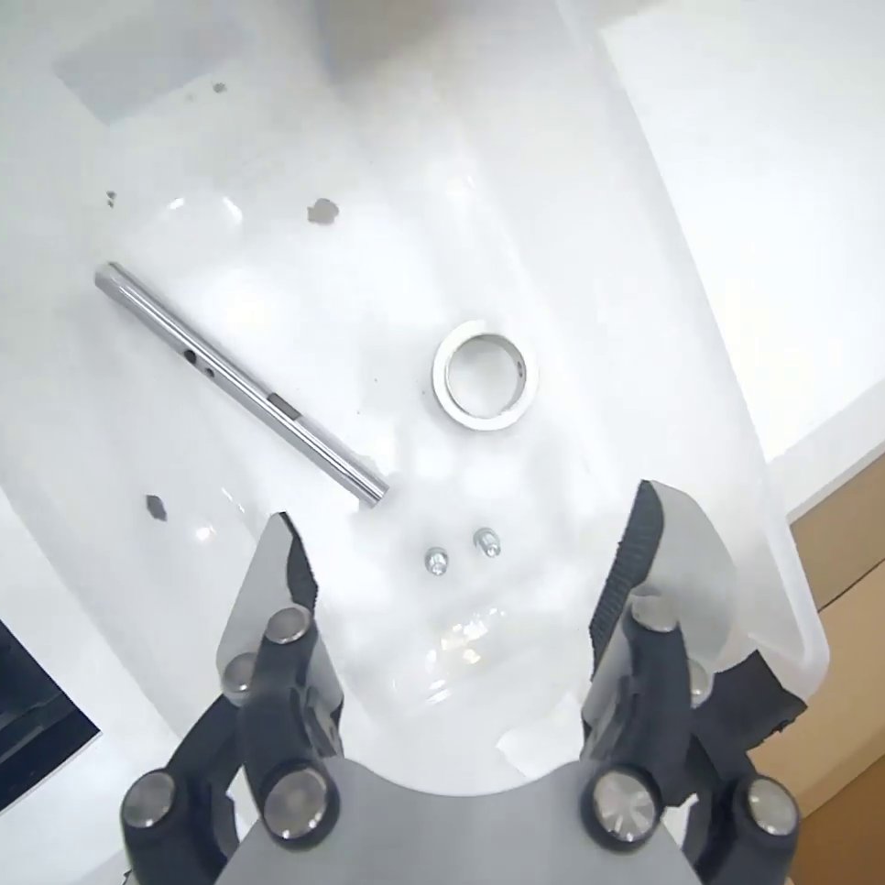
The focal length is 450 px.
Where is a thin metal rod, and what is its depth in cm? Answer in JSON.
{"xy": [239, 386], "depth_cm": 20.3}
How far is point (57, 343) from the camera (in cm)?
19.7
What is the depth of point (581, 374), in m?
0.233
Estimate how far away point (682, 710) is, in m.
0.071
